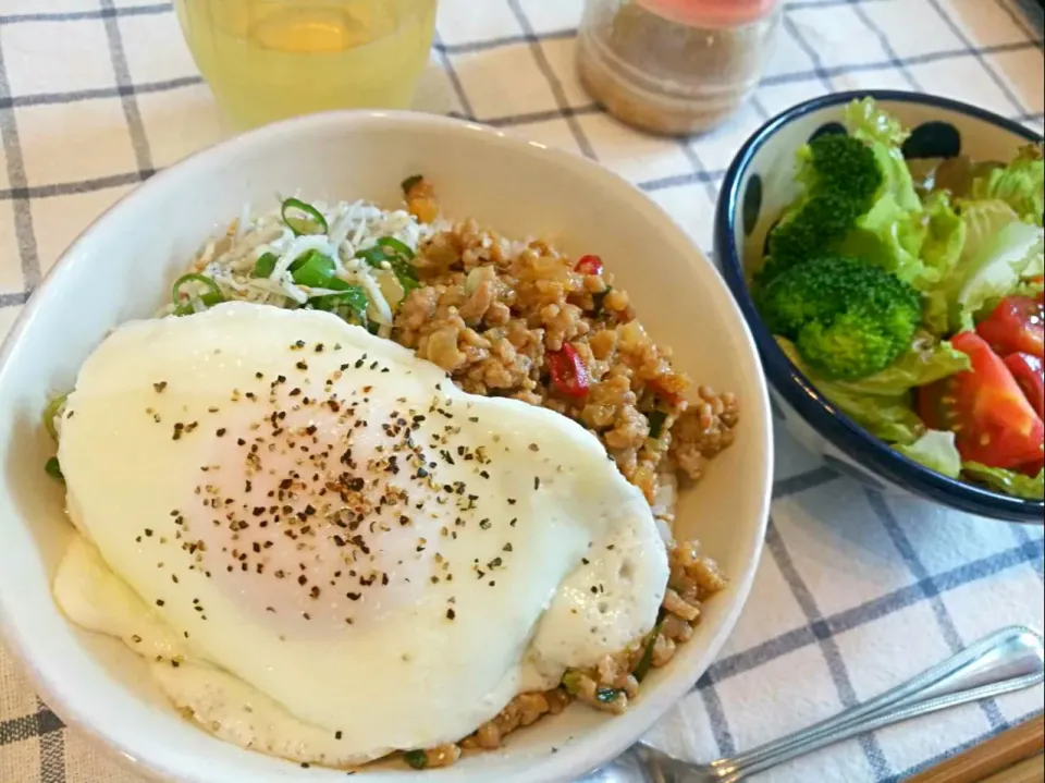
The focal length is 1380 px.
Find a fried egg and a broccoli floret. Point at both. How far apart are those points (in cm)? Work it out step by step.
Fried egg: pixel (339, 534), depth ≈ 25.8 cm
Broccoli floret: pixel (841, 315), depth ≈ 33.1 cm
Gap across the image ≈ 11.9 cm
Depth gap = 33.1 - 25.8 = 7.3 cm
Distance = √(gap across the image² + depth gap²) = √(11.9² + 7.3²) = 14.0 cm
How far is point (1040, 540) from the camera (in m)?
0.351
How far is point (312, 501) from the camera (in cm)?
25.9
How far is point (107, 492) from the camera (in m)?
0.259
